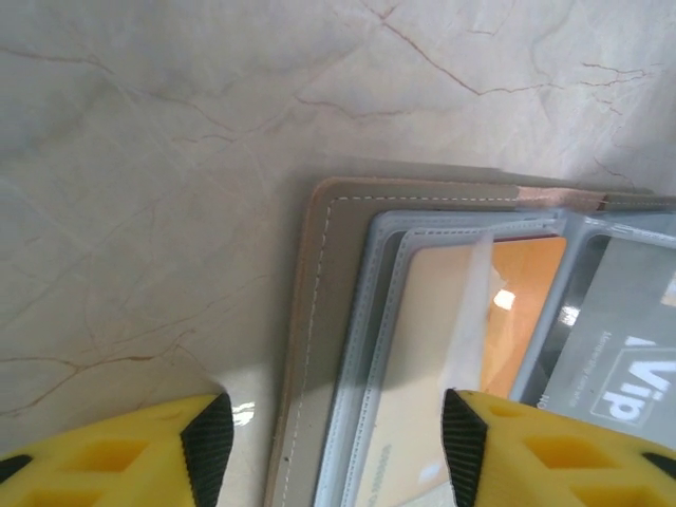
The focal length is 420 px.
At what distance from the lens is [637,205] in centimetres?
14.5

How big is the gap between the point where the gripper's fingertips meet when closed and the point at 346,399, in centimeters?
0.5

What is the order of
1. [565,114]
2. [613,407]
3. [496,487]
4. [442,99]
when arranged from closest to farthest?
[496,487] → [442,99] → [565,114] → [613,407]

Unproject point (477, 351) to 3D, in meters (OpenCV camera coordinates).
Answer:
(0.039, 0.026, 0.110)

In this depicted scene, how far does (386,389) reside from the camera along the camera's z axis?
9.9cm

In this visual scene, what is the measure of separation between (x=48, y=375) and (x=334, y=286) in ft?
0.17

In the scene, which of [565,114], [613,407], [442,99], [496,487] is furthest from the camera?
[613,407]

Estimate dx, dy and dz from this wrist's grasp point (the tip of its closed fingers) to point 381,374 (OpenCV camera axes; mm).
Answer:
(11, -7, 4)

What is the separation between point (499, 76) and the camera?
0.306 feet

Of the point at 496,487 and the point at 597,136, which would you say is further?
the point at 597,136

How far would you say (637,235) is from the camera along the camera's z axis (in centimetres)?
11.8

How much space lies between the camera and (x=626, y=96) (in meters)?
0.12

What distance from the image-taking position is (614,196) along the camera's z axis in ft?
0.45

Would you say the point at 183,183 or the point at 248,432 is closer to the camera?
the point at 183,183

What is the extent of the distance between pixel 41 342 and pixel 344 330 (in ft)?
0.18

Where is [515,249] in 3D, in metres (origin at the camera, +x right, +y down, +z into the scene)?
(0.045, -0.001, 0.100)

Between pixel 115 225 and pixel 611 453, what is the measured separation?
84mm

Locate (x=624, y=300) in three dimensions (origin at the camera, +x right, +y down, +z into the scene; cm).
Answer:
(8.7, 1.4, 12.3)

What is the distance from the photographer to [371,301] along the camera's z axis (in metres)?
0.09

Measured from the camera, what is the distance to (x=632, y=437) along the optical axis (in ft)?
0.22

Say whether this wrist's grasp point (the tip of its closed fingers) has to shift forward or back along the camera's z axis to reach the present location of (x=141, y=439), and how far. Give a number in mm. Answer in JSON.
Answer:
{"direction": "back", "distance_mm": 25}

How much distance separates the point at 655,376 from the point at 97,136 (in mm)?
156

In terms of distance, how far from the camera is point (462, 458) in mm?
80

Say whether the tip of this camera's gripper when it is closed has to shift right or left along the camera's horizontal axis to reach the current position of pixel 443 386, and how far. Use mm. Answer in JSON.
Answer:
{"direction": "right", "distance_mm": 29}

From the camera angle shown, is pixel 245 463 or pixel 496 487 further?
pixel 245 463

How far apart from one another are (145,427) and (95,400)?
13 millimetres
